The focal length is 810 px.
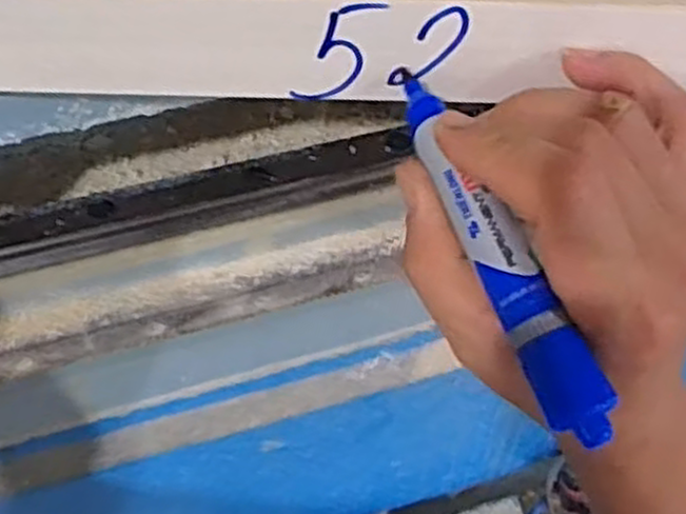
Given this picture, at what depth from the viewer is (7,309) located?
0.424 metres

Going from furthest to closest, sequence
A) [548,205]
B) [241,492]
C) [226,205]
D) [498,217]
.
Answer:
[241,492] → [226,205] → [498,217] → [548,205]

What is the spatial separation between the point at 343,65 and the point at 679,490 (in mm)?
195

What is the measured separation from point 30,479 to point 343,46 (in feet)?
1.345

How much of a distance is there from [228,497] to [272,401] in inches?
5.28

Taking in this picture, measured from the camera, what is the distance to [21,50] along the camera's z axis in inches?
11.08

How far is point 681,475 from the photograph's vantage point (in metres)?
0.296

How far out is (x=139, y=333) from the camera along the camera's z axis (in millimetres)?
440

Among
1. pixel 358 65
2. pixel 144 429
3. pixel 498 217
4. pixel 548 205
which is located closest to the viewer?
pixel 548 205

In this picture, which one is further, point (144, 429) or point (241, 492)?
point (241, 492)

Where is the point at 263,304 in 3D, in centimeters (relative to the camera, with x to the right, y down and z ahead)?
(-4.4, 2.7, 45.5)

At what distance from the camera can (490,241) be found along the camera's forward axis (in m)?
0.240

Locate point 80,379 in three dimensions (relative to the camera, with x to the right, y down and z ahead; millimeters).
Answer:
(-162, 76, 504)

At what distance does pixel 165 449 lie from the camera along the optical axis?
560 millimetres

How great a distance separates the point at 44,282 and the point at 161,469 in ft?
0.691

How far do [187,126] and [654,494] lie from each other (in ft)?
1.095

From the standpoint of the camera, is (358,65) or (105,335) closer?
(358,65)

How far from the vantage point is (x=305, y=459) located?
25.22 inches

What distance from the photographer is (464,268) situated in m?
0.252

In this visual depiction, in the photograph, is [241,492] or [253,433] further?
[241,492]

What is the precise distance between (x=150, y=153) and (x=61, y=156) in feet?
0.163

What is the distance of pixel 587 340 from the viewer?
22.9cm

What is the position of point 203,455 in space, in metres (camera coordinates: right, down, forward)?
(-0.100, 0.143, 0.585)
